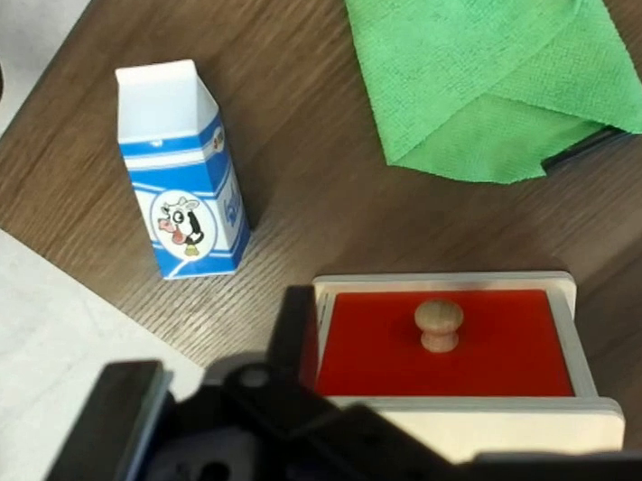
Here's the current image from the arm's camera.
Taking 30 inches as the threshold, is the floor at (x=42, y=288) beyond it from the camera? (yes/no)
yes
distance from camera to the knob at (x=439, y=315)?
Somewhere near 12.3 inches.
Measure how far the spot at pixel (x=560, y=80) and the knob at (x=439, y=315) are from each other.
About 4.9 inches, straight-line.
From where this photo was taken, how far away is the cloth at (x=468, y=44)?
11.7 inches from the camera.
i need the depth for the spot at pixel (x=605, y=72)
Estimated at 11.4 inches.
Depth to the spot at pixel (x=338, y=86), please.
It's 12.9 inches away.
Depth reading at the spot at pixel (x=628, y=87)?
About 11.3 inches.
